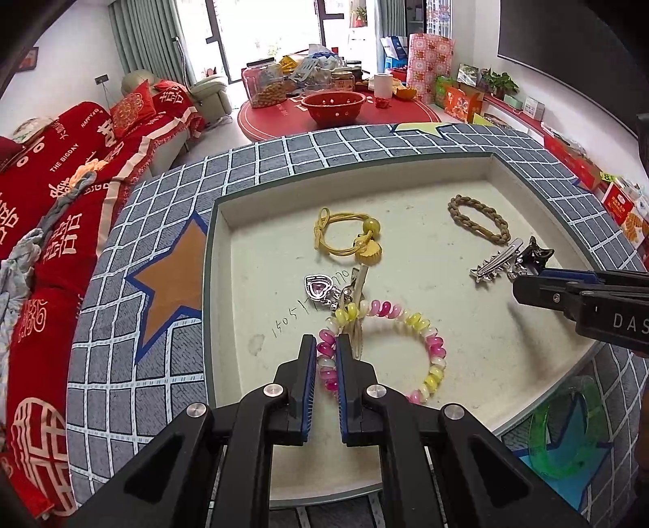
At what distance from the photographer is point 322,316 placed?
0.507 feet

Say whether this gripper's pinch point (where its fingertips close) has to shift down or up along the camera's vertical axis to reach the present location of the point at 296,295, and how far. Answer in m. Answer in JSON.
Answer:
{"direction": "up", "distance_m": 0.023}

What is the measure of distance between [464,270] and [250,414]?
0.164 metres

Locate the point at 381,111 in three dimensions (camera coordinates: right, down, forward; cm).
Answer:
(17.3, -53.8, 66.6)

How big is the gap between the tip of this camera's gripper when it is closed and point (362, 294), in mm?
45

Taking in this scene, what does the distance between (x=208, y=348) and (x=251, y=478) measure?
8.8 cm

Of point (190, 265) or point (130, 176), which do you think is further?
point (130, 176)

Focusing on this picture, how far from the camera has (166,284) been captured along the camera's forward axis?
0.185m

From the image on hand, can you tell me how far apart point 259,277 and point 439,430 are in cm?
15.0

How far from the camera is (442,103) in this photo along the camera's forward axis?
1.773m

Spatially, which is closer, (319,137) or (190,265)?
(190,265)

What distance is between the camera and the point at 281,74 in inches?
35.11

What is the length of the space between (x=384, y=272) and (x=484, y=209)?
0.410 ft

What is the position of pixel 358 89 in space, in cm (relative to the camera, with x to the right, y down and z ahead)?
(13.3, -79.7, 83.9)

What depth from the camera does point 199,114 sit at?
1.663m

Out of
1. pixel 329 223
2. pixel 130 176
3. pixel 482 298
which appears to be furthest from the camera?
pixel 130 176

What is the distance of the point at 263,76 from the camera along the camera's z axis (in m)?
0.884

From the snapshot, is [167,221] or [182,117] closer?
[167,221]

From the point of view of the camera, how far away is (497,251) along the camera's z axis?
0.562ft

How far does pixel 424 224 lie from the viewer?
0.192 m

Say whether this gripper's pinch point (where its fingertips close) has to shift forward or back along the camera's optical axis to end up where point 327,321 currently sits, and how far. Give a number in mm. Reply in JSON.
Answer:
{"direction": "forward", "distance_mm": 22}

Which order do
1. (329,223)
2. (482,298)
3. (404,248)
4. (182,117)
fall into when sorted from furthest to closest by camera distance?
(182,117)
(329,223)
(404,248)
(482,298)

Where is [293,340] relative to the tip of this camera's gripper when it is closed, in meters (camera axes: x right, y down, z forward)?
(-0.020, 0.003, 0.017)

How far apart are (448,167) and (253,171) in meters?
0.220

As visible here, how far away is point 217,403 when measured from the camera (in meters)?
0.103

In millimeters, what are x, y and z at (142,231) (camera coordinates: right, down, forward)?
(-225, -57, 240)

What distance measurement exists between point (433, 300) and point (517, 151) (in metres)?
0.354
